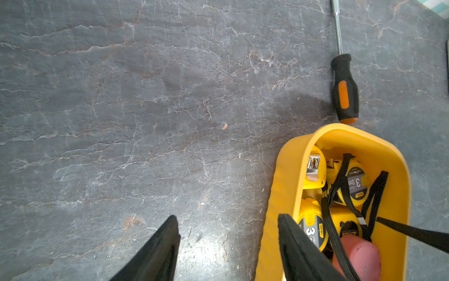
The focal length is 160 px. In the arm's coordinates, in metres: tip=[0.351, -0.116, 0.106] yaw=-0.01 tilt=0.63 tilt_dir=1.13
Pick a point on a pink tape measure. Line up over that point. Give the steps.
Pink tape measure: pixel (359, 255)
Going straight down, the gripper lands at: (203, 190)
Error right in the picture ≈ 0.177 m
Error up in the picture ≈ -0.073 m
Picture right, in the arm's axes = (cos(yaw), sin(yaw)) = (cos(-0.01), sin(-0.01)) = (1.000, -0.010)
Picture up, in the arm's axes = (-sin(yaw), cos(yaw)) = (0.010, 1.000)
Move = error right × picture right + error up × picture up = 0.177 × (1.000, -0.010) + (-0.073) × (0.010, 1.000) = (0.176, -0.075) m
New position = tip + move = (0.351, -0.116) + (0.176, -0.075) = (0.527, -0.191) m
Length of the move = √(0.176² + (-0.075)²) = 0.191 m
Lined up before the move (within 0.02 m)? 0.191 ≥ 0.02, so no
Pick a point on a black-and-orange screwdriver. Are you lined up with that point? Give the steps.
Black-and-orange screwdriver: pixel (344, 90)
Going straight down, the gripper lands at: (203, 190)
Error right in the picture ≈ 0.196 m
Error up in the picture ≈ 0.123 m
Picture right, in the arm's axes = (cos(yaw), sin(yaw)) = (cos(-0.01), sin(-0.01)) = (1.000, -0.010)
Picture up, in the arm's axes = (-sin(yaw), cos(yaw)) = (0.010, 1.000)
Move = error right × picture right + error up × picture up = 0.196 × (1.000, -0.010) + 0.123 × (0.010, 1.000) = (0.197, 0.121) m
New position = tip + move = (0.351, -0.116) + (0.197, 0.121) = (0.548, 0.005) m
Length of the move = √(0.197² + 0.121²) = 0.231 m
Lined up (within 0.02 m)? 0.231 ≥ 0.02, so no
